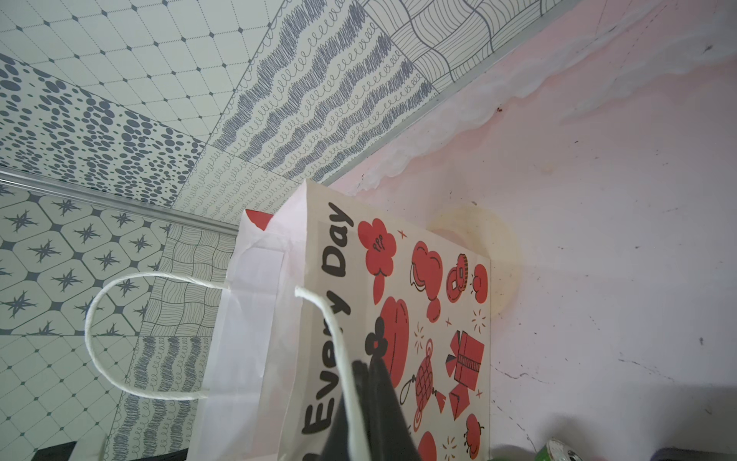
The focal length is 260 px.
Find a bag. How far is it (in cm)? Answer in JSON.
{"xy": [403, 285], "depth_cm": 19.8}
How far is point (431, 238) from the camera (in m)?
0.236
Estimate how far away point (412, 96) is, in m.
0.475
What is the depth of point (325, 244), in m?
0.150
